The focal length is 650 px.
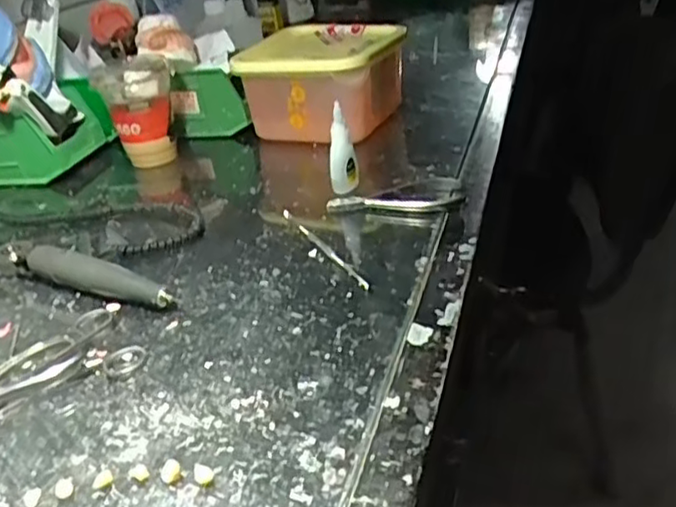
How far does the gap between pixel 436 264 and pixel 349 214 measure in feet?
0.418

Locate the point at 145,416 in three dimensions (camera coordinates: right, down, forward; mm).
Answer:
(-117, 99, 396)

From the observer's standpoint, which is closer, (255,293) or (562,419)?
(255,293)

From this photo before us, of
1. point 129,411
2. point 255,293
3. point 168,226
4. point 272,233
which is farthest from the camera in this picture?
point 168,226

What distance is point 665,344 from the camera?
4.666 feet

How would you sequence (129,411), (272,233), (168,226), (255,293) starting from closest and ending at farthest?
(129,411) < (255,293) < (272,233) < (168,226)

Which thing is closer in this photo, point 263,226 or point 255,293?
point 255,293

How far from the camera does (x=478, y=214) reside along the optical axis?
0.567 metres

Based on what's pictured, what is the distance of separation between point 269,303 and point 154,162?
0.354 meters

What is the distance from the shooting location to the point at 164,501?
0.338 m

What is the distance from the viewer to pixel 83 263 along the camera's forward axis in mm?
524

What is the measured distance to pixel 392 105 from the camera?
824 millimetres

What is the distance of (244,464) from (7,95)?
0.513 m

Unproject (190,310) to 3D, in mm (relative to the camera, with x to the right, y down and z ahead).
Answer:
(-111, 43, 493)

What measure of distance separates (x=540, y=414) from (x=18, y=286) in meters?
1.110

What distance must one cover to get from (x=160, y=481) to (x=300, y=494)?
7.7cm

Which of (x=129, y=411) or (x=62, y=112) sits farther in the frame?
(x=62, y=112)

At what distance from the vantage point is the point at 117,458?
1.208ft

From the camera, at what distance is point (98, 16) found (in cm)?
96.1

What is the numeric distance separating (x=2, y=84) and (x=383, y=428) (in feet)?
1.814

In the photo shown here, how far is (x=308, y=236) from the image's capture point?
0.569 metres

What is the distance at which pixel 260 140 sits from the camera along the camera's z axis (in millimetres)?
815

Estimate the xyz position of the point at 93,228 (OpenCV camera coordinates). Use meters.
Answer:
(-0.244, -0.025, 0.652)
